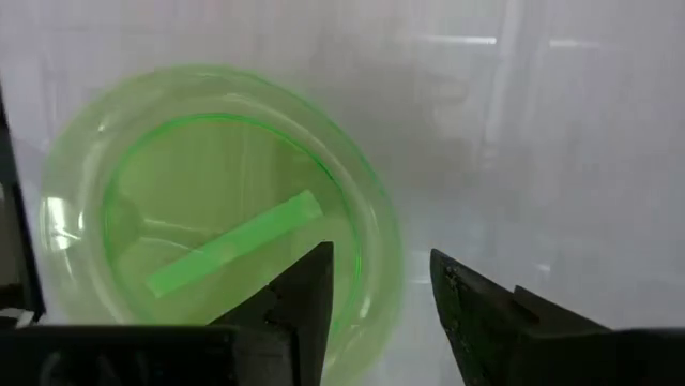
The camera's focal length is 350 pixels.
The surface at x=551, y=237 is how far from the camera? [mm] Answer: 142 millimeters
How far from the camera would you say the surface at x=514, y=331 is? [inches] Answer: 2.4 inches
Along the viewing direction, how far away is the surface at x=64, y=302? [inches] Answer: 7.3 inches
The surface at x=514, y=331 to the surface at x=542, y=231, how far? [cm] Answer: 9.7 centimeters
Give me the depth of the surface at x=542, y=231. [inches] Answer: 5.6 inches
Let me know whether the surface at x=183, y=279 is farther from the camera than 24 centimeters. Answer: No
